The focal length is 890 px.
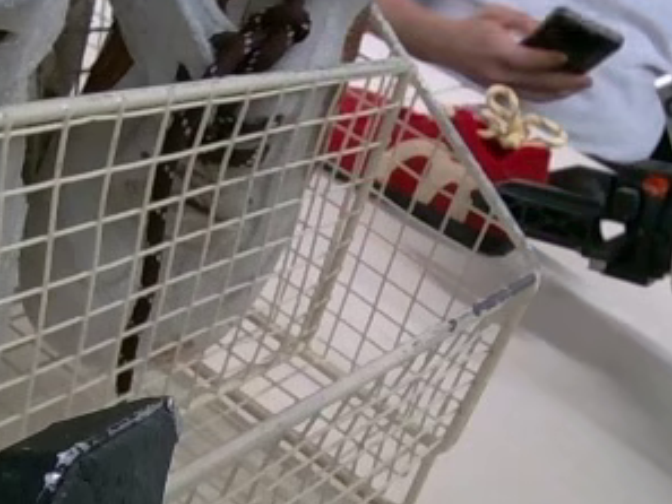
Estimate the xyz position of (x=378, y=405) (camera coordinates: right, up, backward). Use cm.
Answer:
(1.5, -5.2, -30.0)

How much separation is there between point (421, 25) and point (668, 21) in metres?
0.347

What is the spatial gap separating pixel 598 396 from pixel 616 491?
69 millimetres

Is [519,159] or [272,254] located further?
[519,159]

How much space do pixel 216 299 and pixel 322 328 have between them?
0.130 m

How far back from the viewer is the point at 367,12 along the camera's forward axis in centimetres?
25.5

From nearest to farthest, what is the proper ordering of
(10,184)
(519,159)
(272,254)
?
(10,184) < (272,254) < (519,159)

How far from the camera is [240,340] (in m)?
0.363

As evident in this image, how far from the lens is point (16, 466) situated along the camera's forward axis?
0.074 metres

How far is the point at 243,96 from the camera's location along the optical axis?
8.99 inches

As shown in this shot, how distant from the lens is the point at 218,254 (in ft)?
0.863

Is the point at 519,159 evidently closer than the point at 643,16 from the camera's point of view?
Yes

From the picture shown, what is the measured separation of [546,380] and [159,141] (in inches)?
10.63

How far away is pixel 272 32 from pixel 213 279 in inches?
3.00

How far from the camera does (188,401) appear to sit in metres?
0.339

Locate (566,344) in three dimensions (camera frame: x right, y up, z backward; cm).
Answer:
(12.2, -4.8, -46.3)

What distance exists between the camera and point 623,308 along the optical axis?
20.59 inches

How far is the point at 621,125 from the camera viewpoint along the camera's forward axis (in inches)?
43.41

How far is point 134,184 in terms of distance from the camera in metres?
0.234

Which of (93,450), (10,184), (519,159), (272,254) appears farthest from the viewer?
(519,159)

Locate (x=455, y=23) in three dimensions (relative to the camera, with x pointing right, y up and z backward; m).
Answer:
(0.140, 0.262, -1.057)

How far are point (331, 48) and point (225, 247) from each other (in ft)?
0.209
